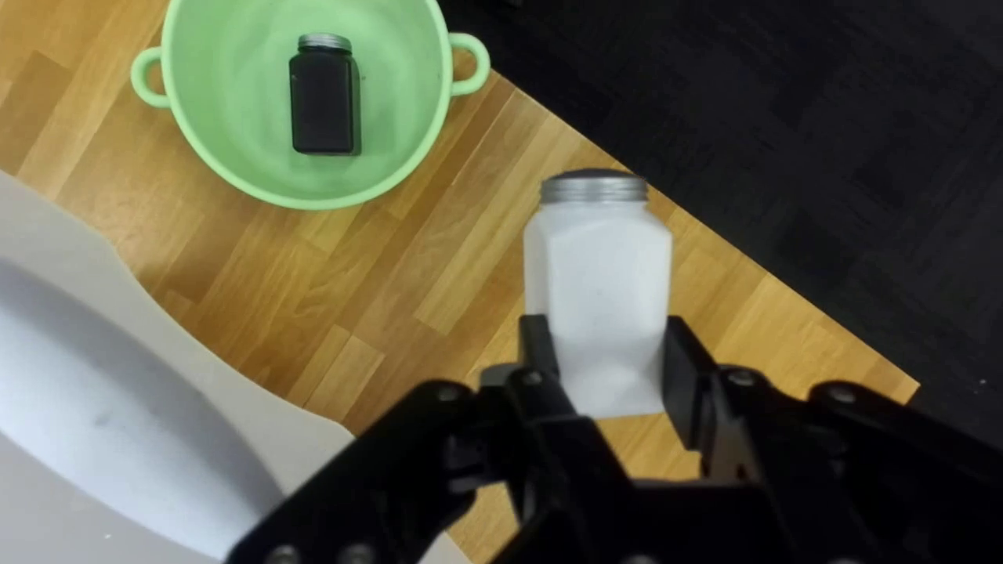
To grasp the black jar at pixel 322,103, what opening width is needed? Approx. 3.9 cm.
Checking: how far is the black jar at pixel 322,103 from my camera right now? Approx. 33.5 cm.
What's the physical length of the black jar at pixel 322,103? Approx. 6.9 cm.
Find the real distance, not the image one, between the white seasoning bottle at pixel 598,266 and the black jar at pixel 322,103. Approx. 24.5 cm.
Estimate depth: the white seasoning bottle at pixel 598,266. Approx. 15.3 cm.
